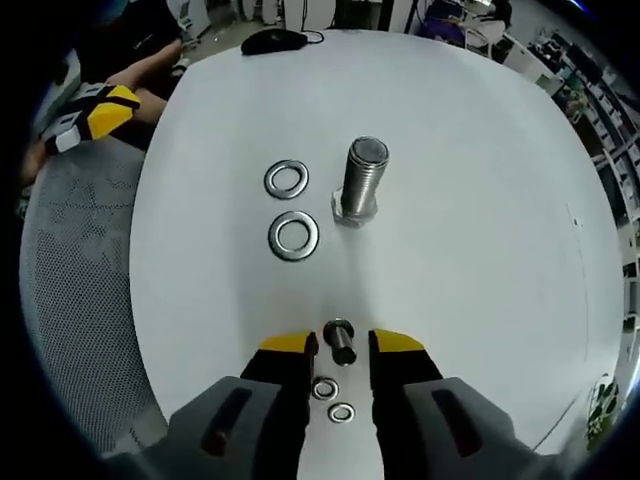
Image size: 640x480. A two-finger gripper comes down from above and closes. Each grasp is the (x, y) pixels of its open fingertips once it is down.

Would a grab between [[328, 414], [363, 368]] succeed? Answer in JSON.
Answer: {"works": false, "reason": "misses"}

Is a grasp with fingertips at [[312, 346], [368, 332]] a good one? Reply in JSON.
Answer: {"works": true}

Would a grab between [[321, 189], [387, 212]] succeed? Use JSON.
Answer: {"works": true}

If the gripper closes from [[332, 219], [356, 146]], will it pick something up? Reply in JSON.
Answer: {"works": true}

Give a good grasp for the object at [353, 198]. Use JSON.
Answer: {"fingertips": [[323, 178], [392, 177]]}

